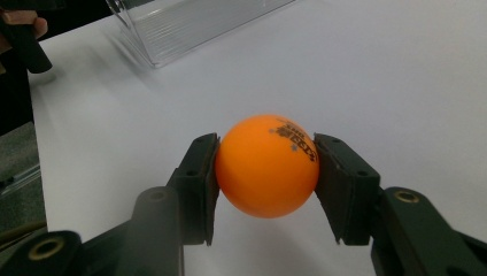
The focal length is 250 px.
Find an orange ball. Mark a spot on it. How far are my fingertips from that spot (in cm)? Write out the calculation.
Where the fingertips would meet: pixel (262, 152), depth ≈ 11.2 cm
Orange ball: pixel (265, 161), depth ≈ 7.3 cm
Ahead = object depth - fingertip depth = 7.3 - 11.2 = -3.9 cm
Right of the fingertips ≈ -0.2 cm
Down from the fingertips ≈ 0.1 cm
Straight-line distance = sqrt(ahead^2 + right^2 + down^2) = sqrt((-3.9)^2 + (-0.2)^2 + 0.1^2) = 3.9 cm
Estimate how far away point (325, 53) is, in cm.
25.7
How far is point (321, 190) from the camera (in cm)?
8.8
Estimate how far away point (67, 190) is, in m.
0.192
